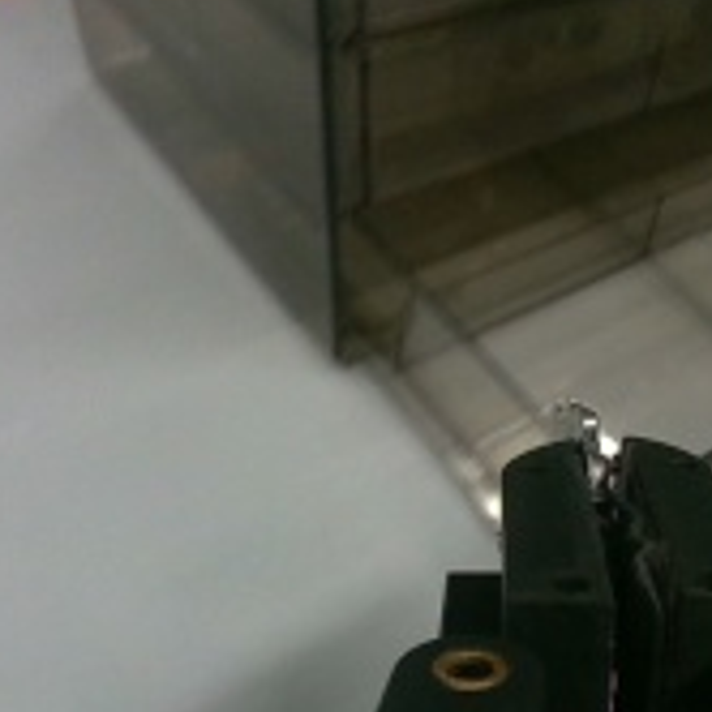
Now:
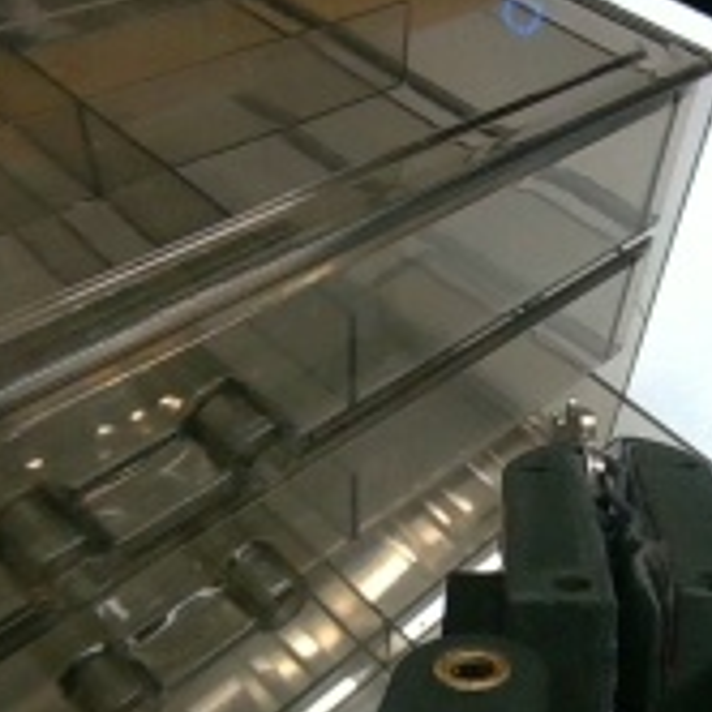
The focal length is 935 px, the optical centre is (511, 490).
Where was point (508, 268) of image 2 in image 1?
out of view
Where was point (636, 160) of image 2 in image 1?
out of view
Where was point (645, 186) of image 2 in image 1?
out of view
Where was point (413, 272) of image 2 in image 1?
out of view
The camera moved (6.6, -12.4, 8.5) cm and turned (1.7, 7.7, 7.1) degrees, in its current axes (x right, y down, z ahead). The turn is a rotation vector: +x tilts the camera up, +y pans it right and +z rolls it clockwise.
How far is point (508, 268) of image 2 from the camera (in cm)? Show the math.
Same point in image 1: out of view, so can't triangulate
Depth by eye ~ 14.8 cm
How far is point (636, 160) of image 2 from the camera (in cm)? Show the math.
Same point in image 1: out of view, so can't triangulate
Depth by eye ~ 15.8 cm
